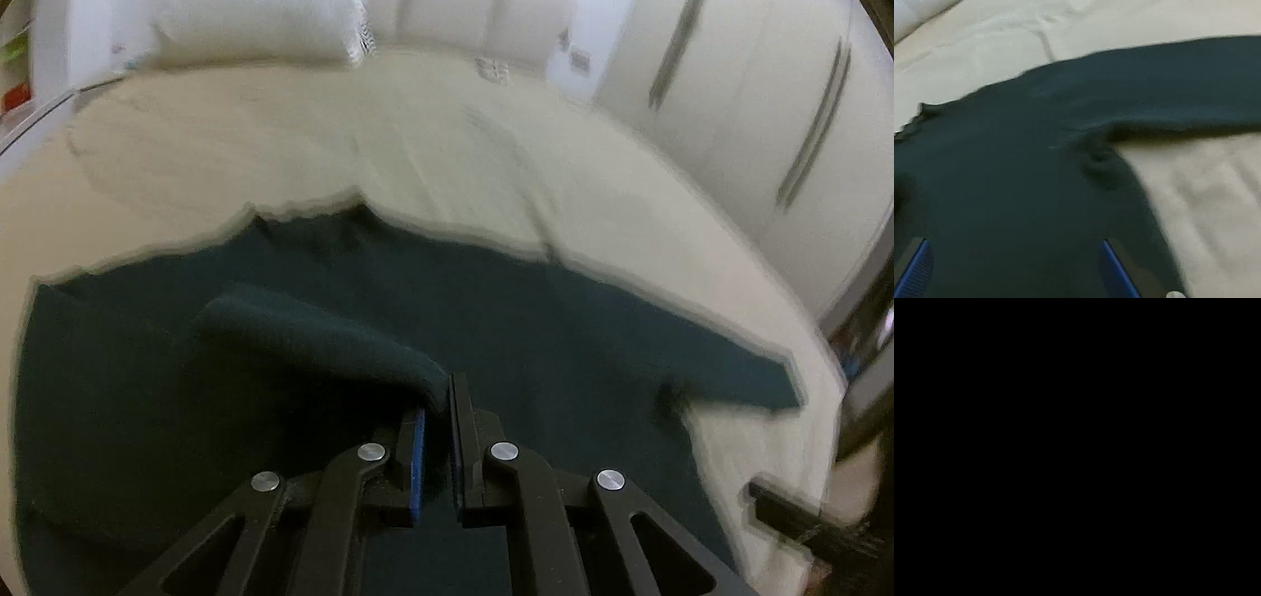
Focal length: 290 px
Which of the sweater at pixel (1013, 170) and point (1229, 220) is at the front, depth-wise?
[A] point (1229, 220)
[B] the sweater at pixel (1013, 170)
[A]
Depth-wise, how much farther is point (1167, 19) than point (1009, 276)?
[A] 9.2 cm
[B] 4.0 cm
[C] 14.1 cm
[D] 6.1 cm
[C]
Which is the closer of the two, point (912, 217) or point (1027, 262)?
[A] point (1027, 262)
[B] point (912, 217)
[A]
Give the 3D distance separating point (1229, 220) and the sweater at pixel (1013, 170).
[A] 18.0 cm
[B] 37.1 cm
[A]
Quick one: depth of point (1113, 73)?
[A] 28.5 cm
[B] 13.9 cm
[A]
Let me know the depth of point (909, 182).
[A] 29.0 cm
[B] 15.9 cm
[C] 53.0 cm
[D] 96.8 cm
[A]
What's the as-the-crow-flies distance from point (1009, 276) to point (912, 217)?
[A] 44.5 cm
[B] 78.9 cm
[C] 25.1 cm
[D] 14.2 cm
[D]
